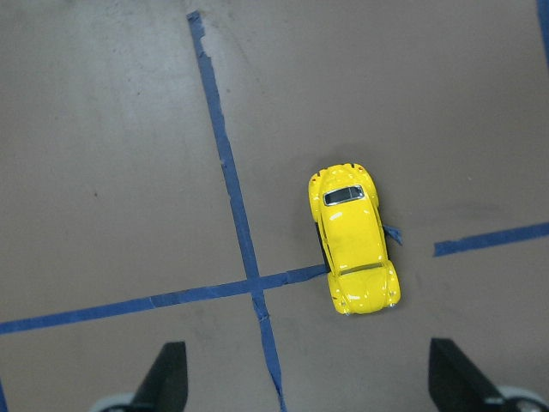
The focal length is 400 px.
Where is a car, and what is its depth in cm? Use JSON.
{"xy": [363, 279], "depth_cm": 27.2}
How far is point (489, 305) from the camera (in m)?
0.288
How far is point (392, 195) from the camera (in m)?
0.292
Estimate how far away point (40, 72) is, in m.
0.313
